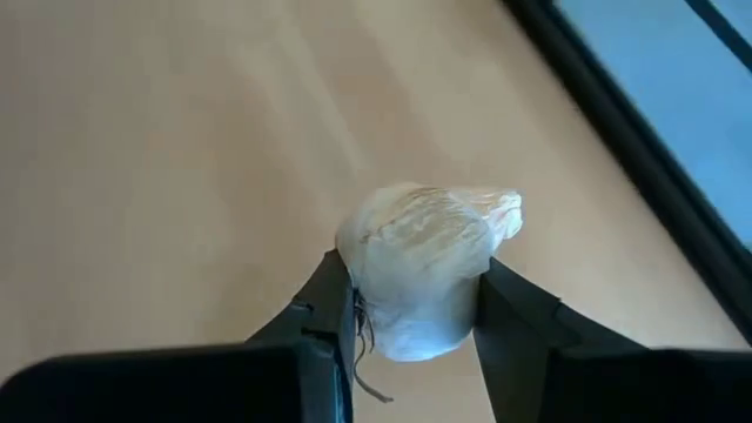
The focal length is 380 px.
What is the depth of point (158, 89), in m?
0.261
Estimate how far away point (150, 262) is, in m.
0.234
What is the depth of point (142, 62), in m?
0.266
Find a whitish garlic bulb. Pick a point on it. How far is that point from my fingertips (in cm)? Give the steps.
Where the fingertips would meet: pixel (412, 275), depth ~ 10.9 cm
Whitish garlic bulb: pixel (424, 259), depth ~ 8.5 cm
Ahead = object depth - fingertip depth = 8.5 - 10.9 = -2.4 cm
Right of the fingertips ~ 0.0 cm
Down from the fingertips ~ -0.8 cm
Distance = sqrt(ahead**2 + right**2 + down**2) = sqrt((-2.4)**2 + 0.0**2 + (-0.8)**2) = 2.5 cm
